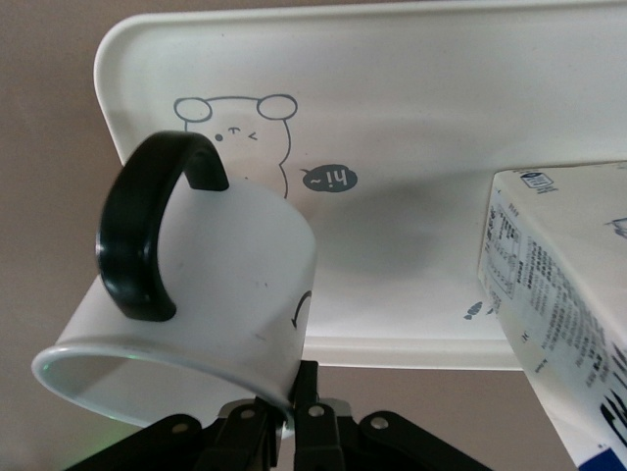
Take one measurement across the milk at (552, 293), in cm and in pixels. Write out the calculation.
Real size ≈ 11.3 cm
Edge pixels: (552, 167), (552, 421)
Size in the image = 421 - 167 = 254 px
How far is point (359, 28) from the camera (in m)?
0.157
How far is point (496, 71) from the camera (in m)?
0.162
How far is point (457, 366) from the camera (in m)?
0.262
